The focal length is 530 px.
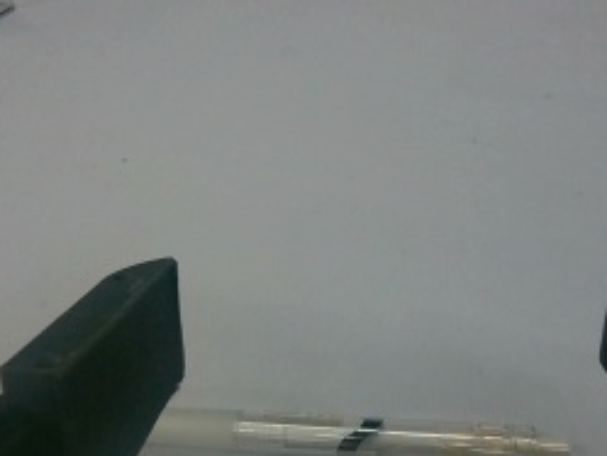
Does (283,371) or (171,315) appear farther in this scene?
(283,371)

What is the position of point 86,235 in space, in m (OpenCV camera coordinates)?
(-0.092, 0.003, 0.232)

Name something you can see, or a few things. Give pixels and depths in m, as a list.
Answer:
- pen [388, 440]: 0.148 m

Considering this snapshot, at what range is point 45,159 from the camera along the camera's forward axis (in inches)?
10.71

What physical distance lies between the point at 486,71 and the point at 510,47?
0.028m

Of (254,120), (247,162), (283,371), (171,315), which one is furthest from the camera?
(254,120)

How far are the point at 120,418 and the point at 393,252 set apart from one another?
0.145 metres

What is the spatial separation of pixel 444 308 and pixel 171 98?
19.1 cm

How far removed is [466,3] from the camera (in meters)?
0.329

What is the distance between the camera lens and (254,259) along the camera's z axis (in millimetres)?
212

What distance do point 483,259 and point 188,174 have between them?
0.138 meters

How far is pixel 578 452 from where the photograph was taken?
148 mm

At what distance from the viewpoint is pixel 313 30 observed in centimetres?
32.8

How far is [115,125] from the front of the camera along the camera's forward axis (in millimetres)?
284

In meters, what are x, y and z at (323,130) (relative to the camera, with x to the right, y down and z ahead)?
(0.010, -0.047, 0.262)

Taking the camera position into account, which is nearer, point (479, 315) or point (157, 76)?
point (479, 315)

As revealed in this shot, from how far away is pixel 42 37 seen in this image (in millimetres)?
362

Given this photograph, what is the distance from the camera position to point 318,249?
0.212m
